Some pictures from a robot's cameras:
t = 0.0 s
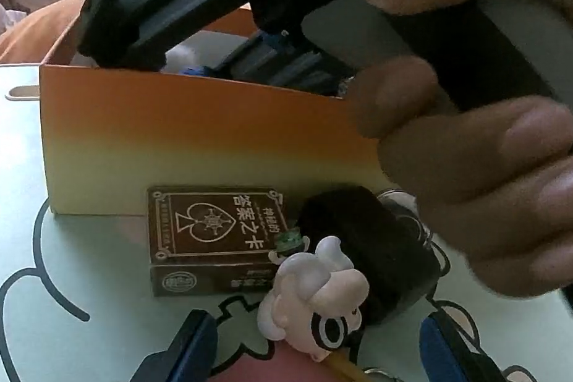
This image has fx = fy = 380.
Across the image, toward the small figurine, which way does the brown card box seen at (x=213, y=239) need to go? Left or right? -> Right.
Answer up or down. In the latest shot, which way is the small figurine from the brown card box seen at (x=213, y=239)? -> Down.
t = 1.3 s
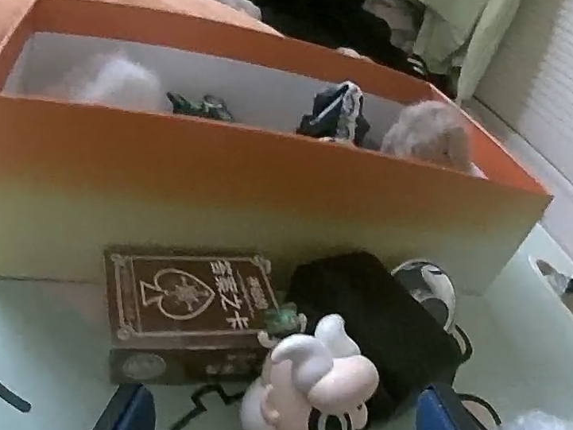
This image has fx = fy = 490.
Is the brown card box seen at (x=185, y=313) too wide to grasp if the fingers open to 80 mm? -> No.
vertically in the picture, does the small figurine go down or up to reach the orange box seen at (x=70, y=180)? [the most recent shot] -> Up.
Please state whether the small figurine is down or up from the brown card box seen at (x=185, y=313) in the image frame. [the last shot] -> Down.
